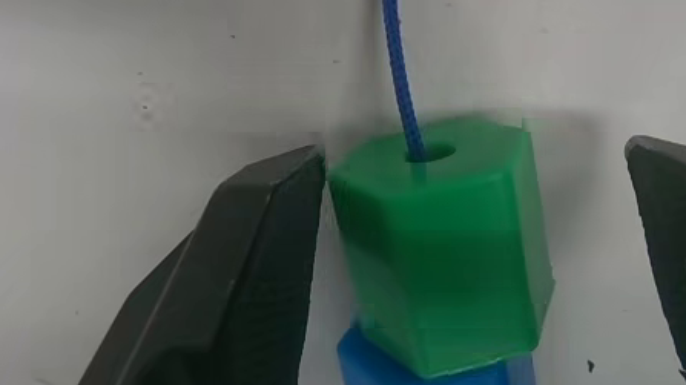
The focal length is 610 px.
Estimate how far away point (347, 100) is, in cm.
10.5
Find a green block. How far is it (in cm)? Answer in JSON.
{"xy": [442, 233], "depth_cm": 8.1}
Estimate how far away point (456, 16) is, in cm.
10.3
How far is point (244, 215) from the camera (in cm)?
7.0
